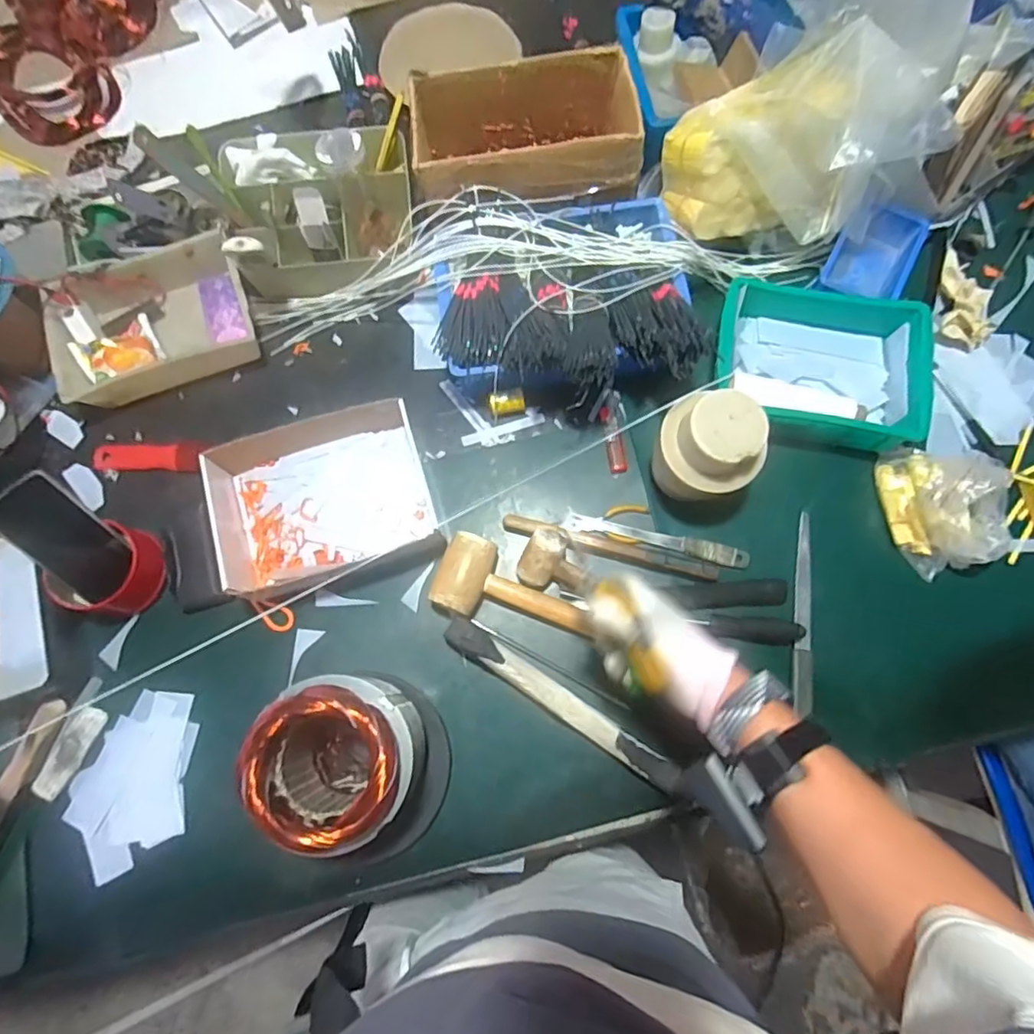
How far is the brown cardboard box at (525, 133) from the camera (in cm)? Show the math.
Opposite edges: (411, 132), (644, 123)
Real size ≈ 29.8 cm
Size in pixels = √((644 - 411)² + (132 - 123)²) = 233 px
Focal length ≈ 600 px
Depth = focal length × real size / size in pixels = 600 × 29.8 / 233 = 76.7 cm
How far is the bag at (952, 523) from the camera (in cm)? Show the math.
Opposite edges: (874, 482), (1011, 482)
Real size ≈ 16.2 cm
Size in pixels = 1011 - 874 = 137 px
Depth = focal length × real size / size in pixels = 600 × 16.2 / 137 = 70.9 cm
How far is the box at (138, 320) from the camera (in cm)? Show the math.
Opposite edges: (47, 351), (246, 297)
Real size ≈ 26.6 cm
Size in pixels = √((246 - 47)² + (351 - 297)²) = 206 px
Depth = focal length × real size / size in pixels = 600 × 26.6 / 206 = 77.5 cm
